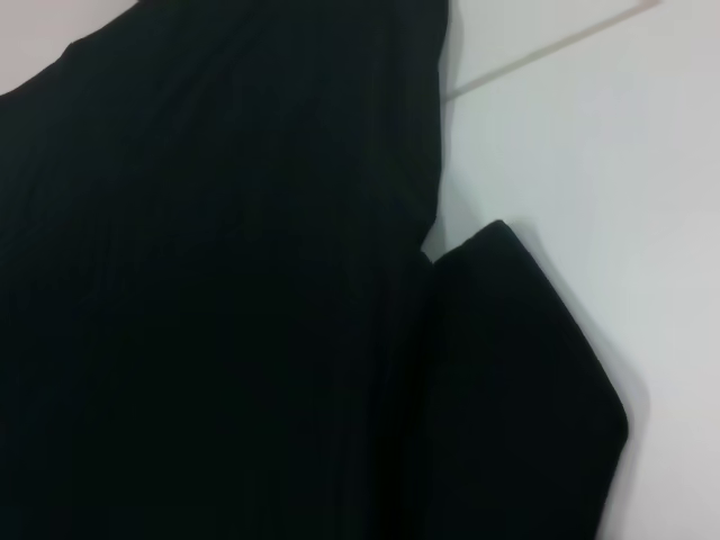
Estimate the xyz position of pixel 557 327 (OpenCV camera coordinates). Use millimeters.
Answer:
(67, 19, 238)

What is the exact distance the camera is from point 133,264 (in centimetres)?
41.9

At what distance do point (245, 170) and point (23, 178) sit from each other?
284 millimetres

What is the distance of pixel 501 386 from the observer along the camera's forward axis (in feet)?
0.783

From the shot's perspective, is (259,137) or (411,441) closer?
(411,441)

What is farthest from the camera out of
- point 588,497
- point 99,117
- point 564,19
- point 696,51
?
point 99,117

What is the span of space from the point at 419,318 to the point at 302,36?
0.825ft

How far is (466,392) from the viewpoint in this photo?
0.806 feet

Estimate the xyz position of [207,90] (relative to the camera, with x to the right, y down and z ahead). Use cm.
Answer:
(-11.1, -12.7, 47.9)

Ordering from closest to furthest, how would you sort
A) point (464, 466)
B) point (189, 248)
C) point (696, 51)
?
point (464, 466)
point (696, 51)
point (189, 248)

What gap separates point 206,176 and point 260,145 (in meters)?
0.043

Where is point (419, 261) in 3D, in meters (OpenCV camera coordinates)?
(0.022, -0.005, 0.288)

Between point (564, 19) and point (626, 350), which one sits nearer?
point (626, 350)

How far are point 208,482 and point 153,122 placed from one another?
30.0 cm

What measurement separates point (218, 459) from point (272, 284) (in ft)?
0.284

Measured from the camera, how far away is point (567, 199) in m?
0.268

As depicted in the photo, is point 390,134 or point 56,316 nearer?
point 390,134

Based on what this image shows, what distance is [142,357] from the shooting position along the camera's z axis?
36.5cm

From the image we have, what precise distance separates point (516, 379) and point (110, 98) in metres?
0.457

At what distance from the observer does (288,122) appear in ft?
1.324

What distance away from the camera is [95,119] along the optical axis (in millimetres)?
561

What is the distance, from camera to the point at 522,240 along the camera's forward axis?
0.269 meters

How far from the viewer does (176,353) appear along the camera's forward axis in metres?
0.350
